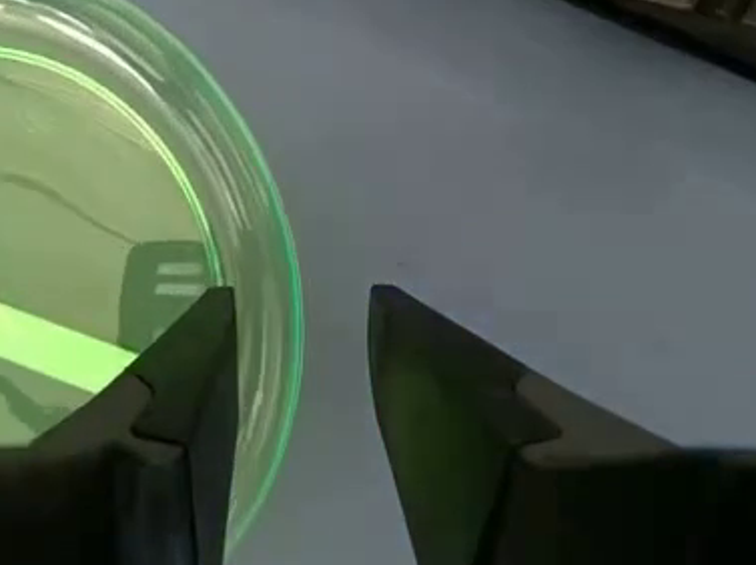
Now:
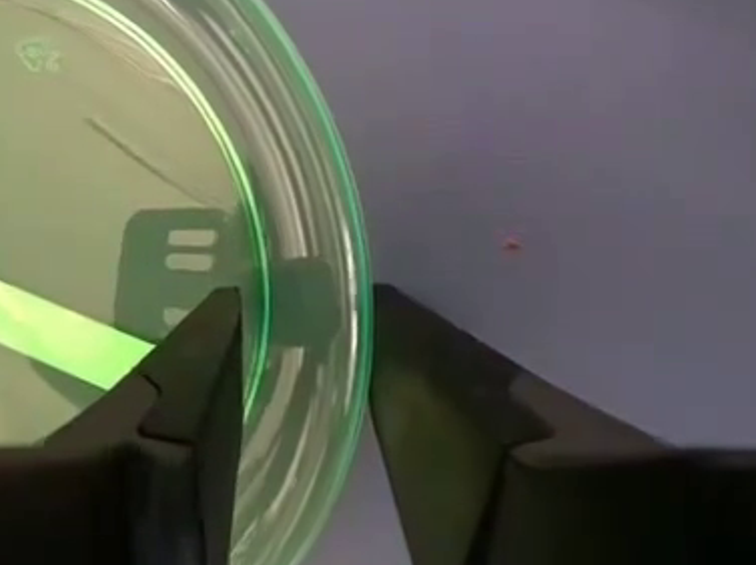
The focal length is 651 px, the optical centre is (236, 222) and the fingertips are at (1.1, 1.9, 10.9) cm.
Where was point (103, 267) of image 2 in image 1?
[104, 293]
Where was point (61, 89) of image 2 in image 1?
[53, 146]
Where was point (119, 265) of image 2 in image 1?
[120, 291]
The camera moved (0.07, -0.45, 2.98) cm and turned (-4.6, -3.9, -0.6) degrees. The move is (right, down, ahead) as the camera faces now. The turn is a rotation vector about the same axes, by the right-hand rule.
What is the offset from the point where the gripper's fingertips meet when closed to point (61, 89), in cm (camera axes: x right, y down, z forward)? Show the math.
In image 1: (53, 146)
Lens distortion: small
Corrected for the turn = (53, 146) rotated by (4.6, 3.9, 0.6) degrees = (99, 92)
Shift in x = 99 − 61 = 38 px
Pixels from centre = 99 − 236 = -137 px
Depth = (focal length × move right − pixels from centre × move ahead) ÷ shift = (651 × 0.07 − (-137) × 2.98) ÷ 38 = (45.57 − (-408.26)) ÷ 38 = 453.83 ÷ 38 = 11.9 cm
Right of the camera = (x − centre x) × depth ÷ focal length = (61 − 236) × 11.9 ÷ 651 = -3.2 cm
Down from the camera = (y − centre y) × depth ÷ focal length = (89 − 222) × 11.9 ÷ 651 = -2.4 cm
Offset = (right, down, depth) − fingertips = (-3.2, -2.4, 11.9) − (1.1, 1.9, 10.9) = (-4.3, -4.3, 1.0) cm
If I closed now, would that point be between the fingertips? no
